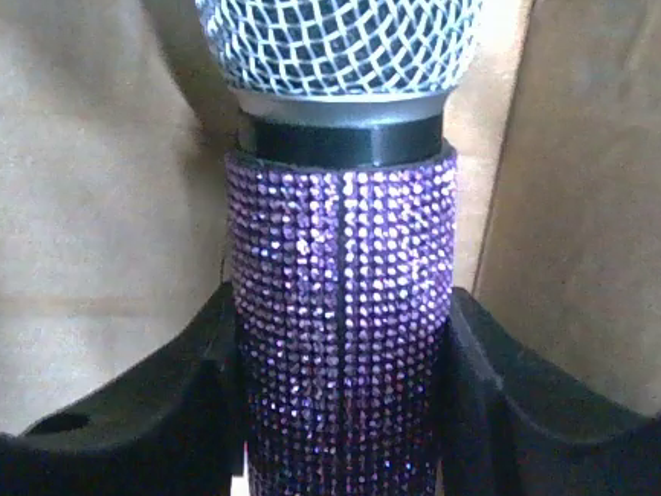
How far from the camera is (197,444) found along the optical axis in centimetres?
7.2

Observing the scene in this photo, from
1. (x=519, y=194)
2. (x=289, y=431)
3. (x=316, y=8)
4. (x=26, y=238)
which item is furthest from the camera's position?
(x=26, y=238)

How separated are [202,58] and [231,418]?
0.11m

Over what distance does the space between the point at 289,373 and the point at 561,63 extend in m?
0.10

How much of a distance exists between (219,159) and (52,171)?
4.6 centimetres

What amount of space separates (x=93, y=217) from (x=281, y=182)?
10.1 centimetres

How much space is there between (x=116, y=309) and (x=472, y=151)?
10.6cm

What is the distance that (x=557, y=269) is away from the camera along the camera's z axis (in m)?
0.17

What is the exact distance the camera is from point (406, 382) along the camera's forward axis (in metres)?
0.11

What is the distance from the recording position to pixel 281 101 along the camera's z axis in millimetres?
96

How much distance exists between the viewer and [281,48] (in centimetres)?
9.1

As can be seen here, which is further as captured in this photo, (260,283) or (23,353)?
(23,353)

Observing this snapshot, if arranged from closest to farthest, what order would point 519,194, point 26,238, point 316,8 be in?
1. point 316,8
2. point 519,194
3. point 26,238

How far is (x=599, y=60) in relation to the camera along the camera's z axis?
153 millimetres

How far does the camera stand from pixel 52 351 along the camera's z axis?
19.3 centimetres

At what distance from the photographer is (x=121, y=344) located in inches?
7.46

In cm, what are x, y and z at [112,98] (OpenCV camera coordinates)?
(-5.7, -3.9, 17.2)

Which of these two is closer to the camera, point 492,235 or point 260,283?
point 260,283

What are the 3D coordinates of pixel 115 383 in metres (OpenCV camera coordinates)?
(-0.029, 0.018, 0.091)

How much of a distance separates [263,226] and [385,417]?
0.04m

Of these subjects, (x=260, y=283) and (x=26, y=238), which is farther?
(x=26, y=238)

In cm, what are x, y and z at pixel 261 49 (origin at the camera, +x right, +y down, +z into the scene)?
(-1.0, -2.8, 9.2)

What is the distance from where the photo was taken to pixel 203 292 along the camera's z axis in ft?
0.60
